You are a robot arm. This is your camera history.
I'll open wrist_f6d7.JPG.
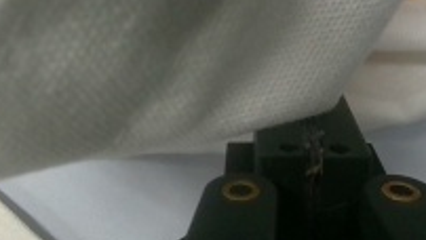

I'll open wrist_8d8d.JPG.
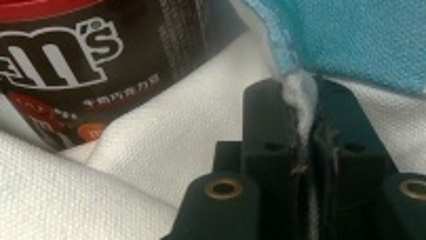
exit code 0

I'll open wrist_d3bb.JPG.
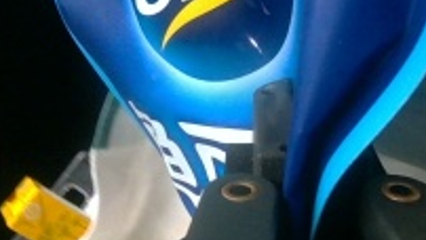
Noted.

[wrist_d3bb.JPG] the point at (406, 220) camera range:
2.6 in
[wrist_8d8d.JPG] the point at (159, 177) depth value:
4.4 in
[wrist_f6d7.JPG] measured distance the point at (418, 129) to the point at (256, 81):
3.3 in
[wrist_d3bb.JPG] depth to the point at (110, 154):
9.0 in
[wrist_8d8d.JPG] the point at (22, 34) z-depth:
3.7 in
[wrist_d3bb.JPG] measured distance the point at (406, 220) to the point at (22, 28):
50.0 in
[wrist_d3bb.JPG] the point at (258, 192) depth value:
3.0 in
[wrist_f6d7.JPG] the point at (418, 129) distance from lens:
5.7 in
